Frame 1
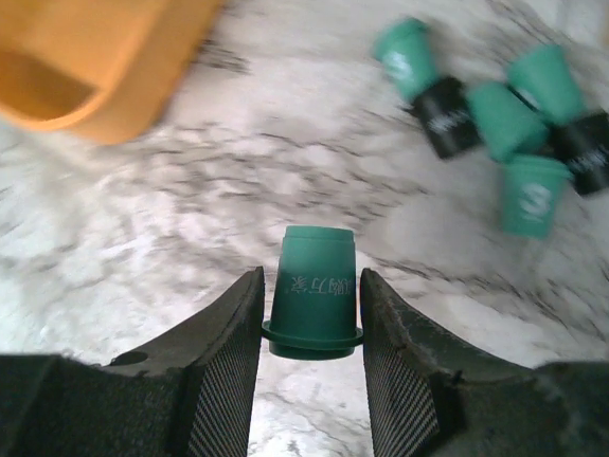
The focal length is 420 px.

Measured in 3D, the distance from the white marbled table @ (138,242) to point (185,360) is 242 millimetres.
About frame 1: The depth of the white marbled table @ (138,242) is 295 millimetres.
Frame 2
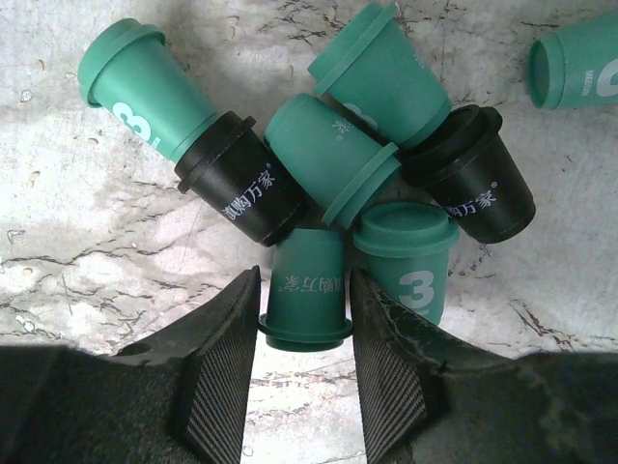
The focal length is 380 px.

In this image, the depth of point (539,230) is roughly 151 millimetres.
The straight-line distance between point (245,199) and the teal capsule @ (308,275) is 34 millimetres.
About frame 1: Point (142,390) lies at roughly 45 millimetres from the camera.
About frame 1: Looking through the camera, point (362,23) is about 285 millimetres away.
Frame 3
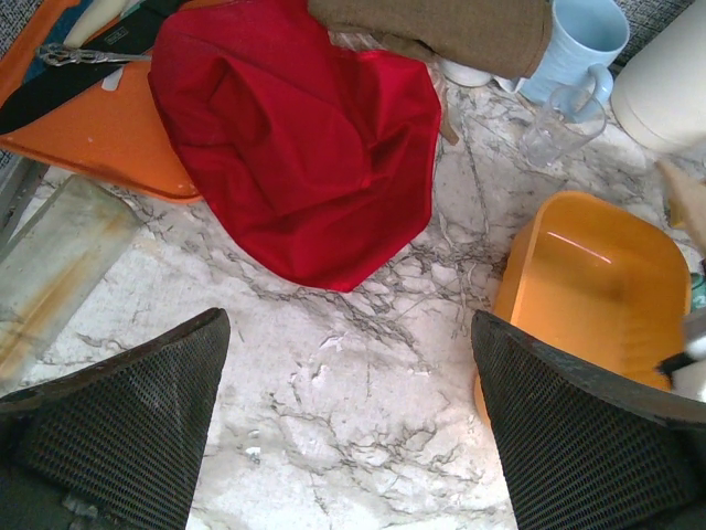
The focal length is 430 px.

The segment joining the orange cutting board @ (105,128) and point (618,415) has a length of 454 millimetres.
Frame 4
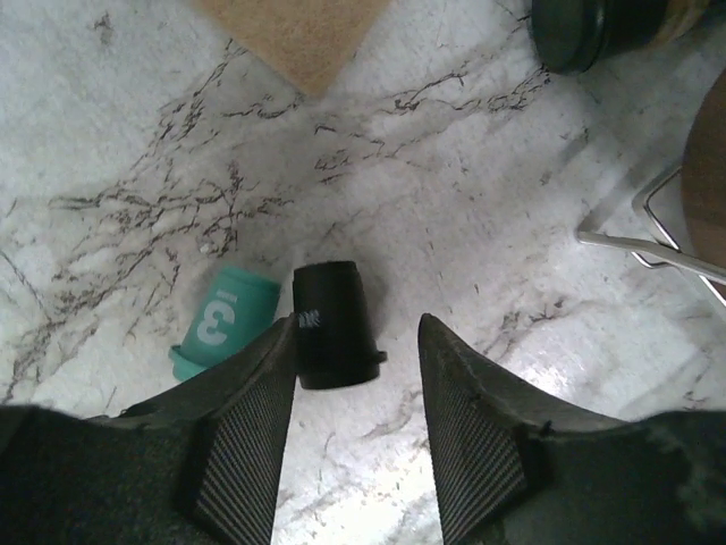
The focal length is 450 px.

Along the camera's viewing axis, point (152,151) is 178 millimetres out.
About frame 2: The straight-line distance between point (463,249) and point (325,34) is 100 millimetres.
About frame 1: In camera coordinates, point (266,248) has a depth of 274 millimetres.
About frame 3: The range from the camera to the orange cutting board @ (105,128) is 398 millimetres.
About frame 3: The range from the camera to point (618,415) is 65 millimetres.
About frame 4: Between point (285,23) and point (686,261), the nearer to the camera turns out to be point (686,261).
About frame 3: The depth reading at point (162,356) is 103 millimetres.
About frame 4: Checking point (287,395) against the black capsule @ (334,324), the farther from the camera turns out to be the black capsule @ (334,324).
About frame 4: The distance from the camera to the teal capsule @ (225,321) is 155 millimetres.
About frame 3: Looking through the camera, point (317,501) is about 341 millimetres away.
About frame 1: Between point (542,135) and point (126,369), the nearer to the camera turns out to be point (126,369).
